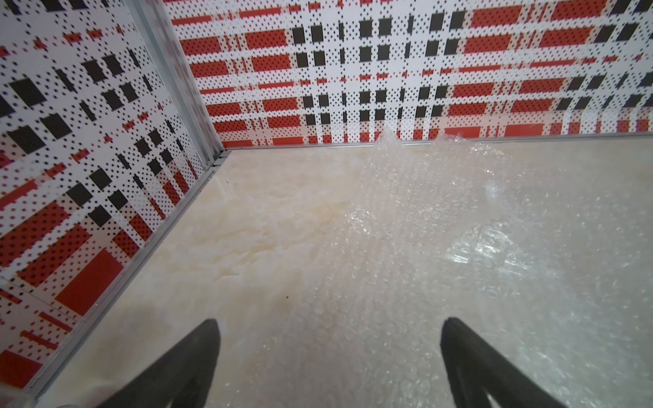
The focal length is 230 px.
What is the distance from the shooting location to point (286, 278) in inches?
9.56

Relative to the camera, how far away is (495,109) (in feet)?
1.427

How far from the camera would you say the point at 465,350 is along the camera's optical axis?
3.14 inches

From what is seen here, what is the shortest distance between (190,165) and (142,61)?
0.162 m

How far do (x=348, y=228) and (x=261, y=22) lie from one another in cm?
34.9

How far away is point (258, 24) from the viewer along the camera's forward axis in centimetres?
37.9

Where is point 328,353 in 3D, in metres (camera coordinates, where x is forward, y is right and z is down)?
(0.187, -0.001, 0.116)

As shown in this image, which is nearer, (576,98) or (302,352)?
(302,352)

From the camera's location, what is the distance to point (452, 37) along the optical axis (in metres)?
0.372

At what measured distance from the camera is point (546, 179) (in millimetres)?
311

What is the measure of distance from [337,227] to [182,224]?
23.0 centimetres

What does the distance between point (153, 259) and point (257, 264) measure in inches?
5.66

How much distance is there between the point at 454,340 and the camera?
0.284 ft

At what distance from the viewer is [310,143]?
1.678 feet

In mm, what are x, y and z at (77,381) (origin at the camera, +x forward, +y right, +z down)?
(196, -216, 145)

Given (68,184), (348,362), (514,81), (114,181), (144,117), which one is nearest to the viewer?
(348,362)

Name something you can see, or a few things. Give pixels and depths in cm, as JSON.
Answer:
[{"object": "bubble wrap", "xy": [407, 230], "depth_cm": 27.1}]

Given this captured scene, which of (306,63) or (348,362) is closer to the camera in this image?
(348,362)
